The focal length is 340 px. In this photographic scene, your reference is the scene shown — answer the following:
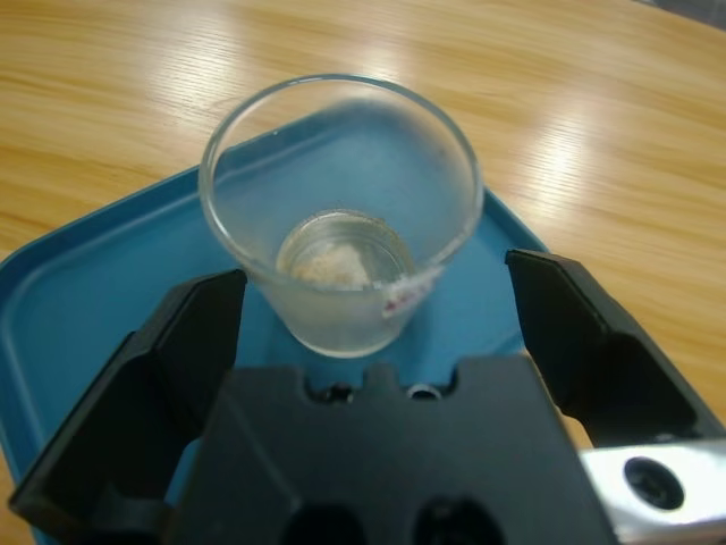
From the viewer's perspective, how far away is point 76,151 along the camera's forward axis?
190 mm

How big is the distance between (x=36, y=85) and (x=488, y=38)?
0.316 metres

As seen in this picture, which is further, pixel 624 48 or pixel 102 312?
pixel 624 48

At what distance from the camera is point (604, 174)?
0.208 m

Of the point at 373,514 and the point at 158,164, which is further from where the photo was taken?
the point at 158,164

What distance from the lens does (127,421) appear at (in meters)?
0.067

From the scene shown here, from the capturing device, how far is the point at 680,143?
0.224 meters

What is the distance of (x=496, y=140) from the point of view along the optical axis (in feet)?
0.699

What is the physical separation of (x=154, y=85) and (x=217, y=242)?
0.424ft

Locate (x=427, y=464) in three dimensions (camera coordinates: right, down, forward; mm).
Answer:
(7, 22, 44)

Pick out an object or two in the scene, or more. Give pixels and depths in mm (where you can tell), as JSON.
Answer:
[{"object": "glass cup", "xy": [340, 216]}, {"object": "teal tray", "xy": [92, 295], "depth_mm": 156}]

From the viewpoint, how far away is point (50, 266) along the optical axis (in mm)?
159

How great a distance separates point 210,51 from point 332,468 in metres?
0.284

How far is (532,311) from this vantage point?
0.101 metres

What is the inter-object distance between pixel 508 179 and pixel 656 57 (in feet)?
0.659

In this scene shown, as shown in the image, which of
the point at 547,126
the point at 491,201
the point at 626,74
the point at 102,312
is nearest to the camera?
the point at 102,312

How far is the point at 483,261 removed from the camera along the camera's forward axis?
0.177 metres

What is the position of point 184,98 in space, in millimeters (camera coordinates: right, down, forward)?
(-117, -123, 210)
